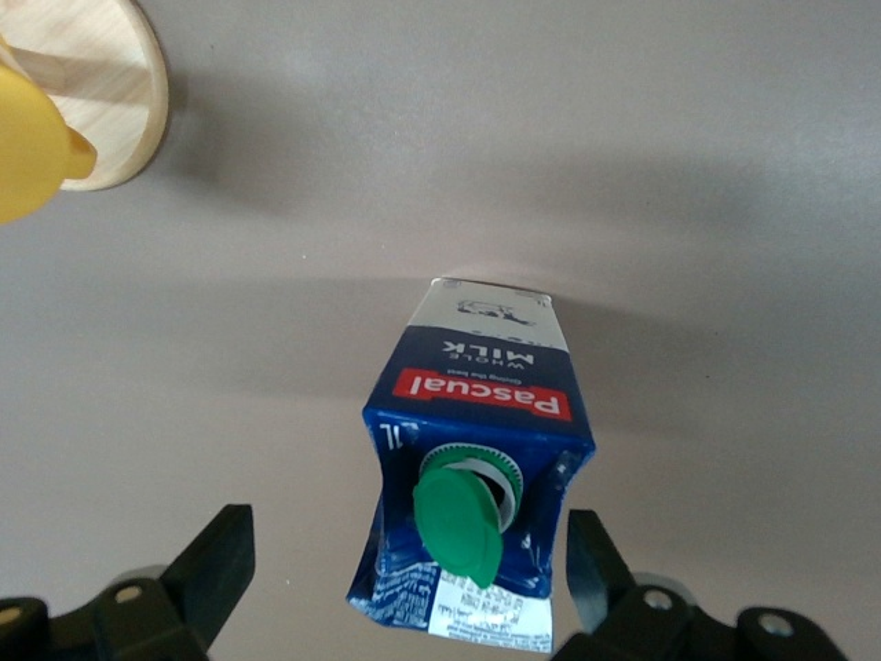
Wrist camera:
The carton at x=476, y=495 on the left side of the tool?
No.

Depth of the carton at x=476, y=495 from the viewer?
14.4 centimetres.

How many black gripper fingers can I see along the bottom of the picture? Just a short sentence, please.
Two black gripper fingers are visible.

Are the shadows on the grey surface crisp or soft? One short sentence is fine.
The shadows on the grey surface are soft and blurry-edged.

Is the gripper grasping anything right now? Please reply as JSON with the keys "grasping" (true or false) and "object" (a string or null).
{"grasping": false, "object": null}

